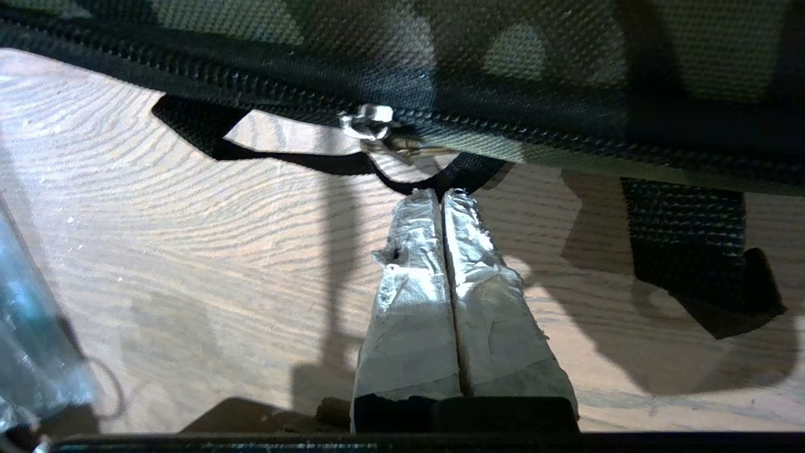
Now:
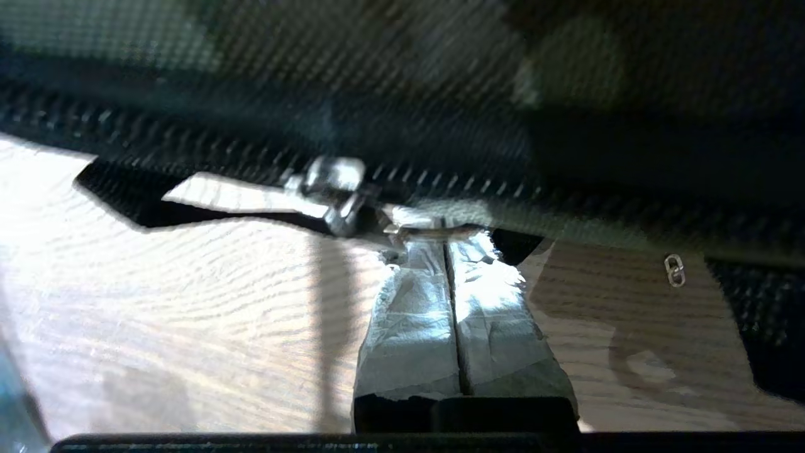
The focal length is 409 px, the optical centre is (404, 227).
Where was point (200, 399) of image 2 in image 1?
[220, 321]
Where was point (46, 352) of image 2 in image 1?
[77, 278]
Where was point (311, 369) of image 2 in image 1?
[320, 293]
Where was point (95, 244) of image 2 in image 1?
[119, 179]
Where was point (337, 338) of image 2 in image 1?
[343, 266]
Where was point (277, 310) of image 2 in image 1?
[289, 240]
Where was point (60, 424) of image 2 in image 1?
[92, 343]
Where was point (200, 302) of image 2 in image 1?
[219, 233]
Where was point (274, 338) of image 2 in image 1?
[286, 265]
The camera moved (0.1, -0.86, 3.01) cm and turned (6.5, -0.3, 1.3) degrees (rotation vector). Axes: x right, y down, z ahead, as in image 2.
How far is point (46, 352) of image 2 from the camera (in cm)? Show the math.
In image 1: (77, 278)
Lens distortion: small
With the camera's turn undone = (77, 278) rotated by (-6.5, 0.3, -1.3) degrees = (75, 333)
Shift in x = 75 - 46 = 29 px
Pixels from centre = 75 - 404 = -329 px
Depth = (focal length * move right - pixels from centre * move ahead) / shift = (409 * 0.1 - (-329) * 3.01) / 29 = (40.9 - (-990.29)) / 29 = 1031.19 / 29 = 35.6 cm
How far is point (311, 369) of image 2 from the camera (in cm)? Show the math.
In image 1: (320, 293)
Lens distortion: small
With the camera's turn undone = (320, 293) rotated by (-6.5, 0.3, -1.3) degrees = (322, 344)
Shift in y = 344 - 369 = -25 px
Pixels from centre = 344 - 227 = 117 px
Depth = (focal length * move down - pixels from centre * move ahead) / shift = (409 * (-0.86) - 117 * 3.01) / (-25) = (-351.74 - 352.17) / (-25) = -703.91 / (-25) = 28.2 cm
